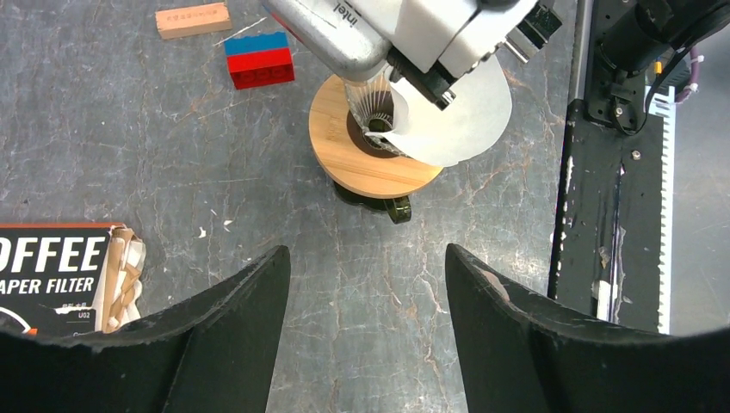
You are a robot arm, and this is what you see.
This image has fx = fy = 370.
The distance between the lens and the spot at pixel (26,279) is 28.2 cm.
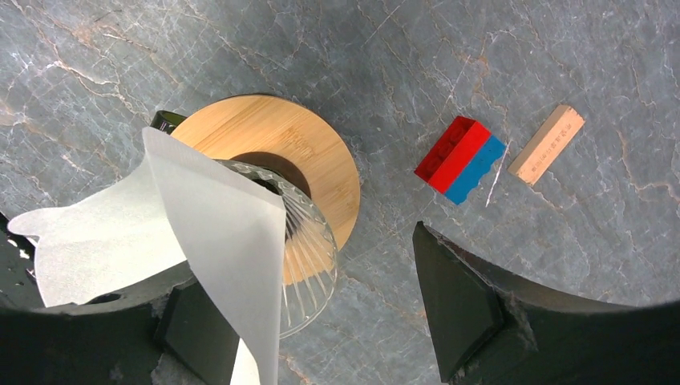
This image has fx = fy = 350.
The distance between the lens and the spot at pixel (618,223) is 37.9 cm.
